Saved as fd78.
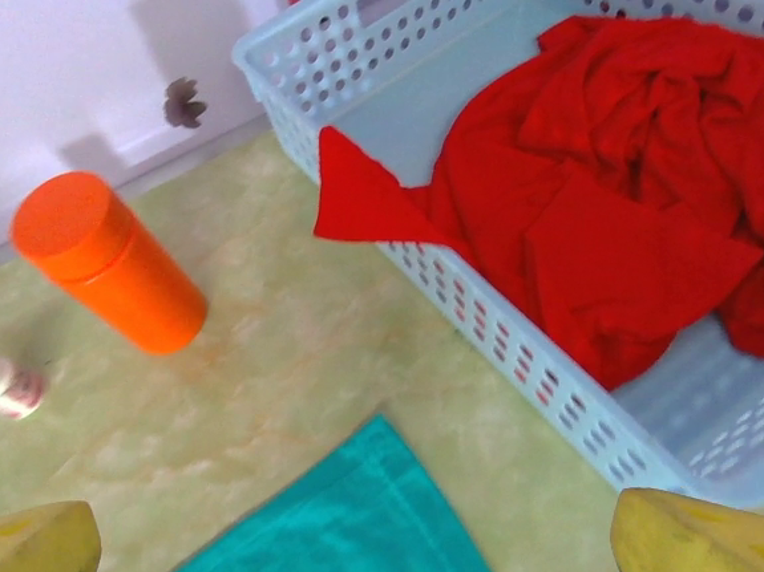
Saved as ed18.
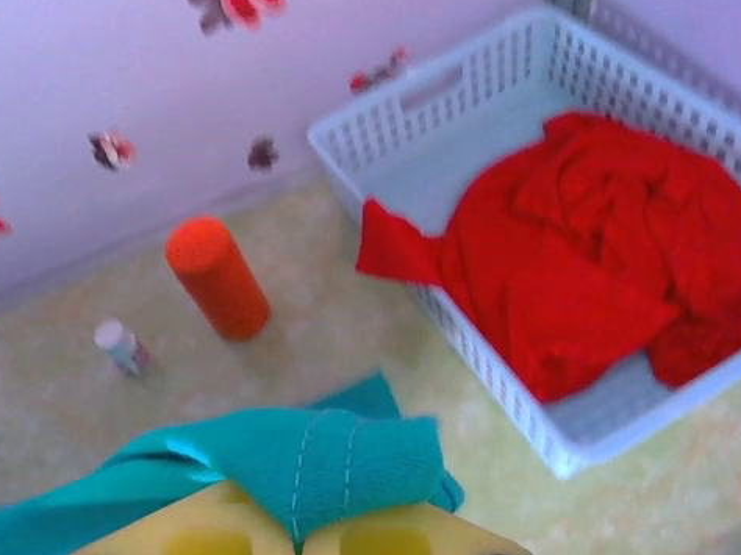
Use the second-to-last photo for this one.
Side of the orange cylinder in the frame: left.
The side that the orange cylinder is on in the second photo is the left.
